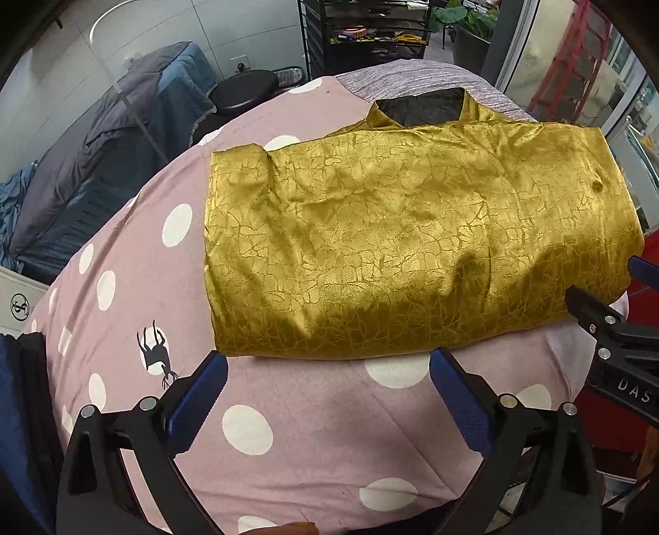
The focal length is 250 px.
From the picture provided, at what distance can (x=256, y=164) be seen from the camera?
227mm

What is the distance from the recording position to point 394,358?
0.258 m

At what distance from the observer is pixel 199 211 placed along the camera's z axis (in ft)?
1.149

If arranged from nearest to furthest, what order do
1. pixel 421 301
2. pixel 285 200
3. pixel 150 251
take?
pixel 421 301, pixel 285 200, pixel 150 251

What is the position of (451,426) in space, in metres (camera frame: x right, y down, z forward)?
(0.140, 0.171, 0.225)

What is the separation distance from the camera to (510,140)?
19.4cm

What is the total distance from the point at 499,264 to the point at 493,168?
98 mm

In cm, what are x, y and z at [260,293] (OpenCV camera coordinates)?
(-5.7, 1.4, 20.4)

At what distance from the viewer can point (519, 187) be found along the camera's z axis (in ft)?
0.588

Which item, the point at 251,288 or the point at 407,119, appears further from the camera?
the point at 407,119

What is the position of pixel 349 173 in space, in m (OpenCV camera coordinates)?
(0.020, -0.099, 0.229)

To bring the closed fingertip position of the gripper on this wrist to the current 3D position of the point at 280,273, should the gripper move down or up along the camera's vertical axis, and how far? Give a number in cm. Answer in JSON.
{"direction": "up", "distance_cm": 3.7}

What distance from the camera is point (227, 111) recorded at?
0.795 meters

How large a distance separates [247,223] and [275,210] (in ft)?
0.103

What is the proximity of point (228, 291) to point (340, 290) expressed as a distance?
9.8 cm

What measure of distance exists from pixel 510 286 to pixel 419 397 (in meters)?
0.153

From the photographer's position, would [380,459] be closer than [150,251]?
Yes

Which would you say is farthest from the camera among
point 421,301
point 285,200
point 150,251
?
point 150,251

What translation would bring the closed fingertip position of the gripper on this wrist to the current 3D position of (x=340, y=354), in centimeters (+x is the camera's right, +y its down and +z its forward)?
(1.1, 3.4, 8.4)

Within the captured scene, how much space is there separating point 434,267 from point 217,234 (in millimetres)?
191

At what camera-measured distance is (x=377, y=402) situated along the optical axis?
9.87 inches

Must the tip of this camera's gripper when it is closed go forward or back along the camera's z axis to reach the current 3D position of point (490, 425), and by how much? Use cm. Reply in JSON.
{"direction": "back", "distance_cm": 7.7}

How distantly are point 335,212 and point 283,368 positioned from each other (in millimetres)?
184

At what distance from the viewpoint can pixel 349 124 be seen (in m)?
0.341

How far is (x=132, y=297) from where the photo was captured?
334 millimetres

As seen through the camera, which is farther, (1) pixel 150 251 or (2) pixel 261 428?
(1) pixel 150 251

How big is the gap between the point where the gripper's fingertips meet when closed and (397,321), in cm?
8.6
